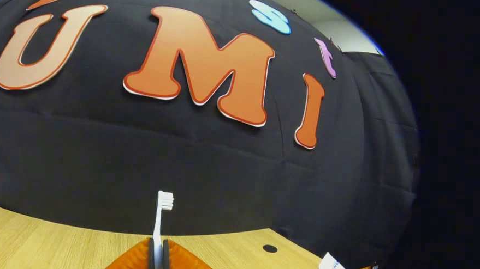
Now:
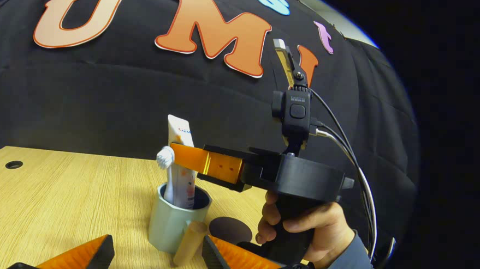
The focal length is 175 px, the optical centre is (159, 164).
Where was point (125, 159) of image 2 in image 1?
[94, 233]
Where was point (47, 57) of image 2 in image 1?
[4, 101]
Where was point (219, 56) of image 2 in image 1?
[211, 100]
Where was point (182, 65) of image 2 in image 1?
[160, 117]
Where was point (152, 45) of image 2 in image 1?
[120, 88]
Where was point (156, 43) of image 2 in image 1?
[125, 86]
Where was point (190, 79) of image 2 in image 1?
[173, 136]
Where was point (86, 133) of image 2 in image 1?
[48, 199]
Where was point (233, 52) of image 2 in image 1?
[229, 92]
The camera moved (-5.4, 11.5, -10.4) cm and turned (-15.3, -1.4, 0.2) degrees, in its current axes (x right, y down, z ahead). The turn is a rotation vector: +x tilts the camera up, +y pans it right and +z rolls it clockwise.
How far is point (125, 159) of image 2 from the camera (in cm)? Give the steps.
Match in image 1: (94, 233)
Lens distortion: too large to triangulate
Depth by eye ~ 57.4 cm
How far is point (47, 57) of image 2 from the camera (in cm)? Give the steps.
Match in image 1: (4, 101)
Lens distortion: too large to triangulate
Depth by eye ~ 34.7 cm
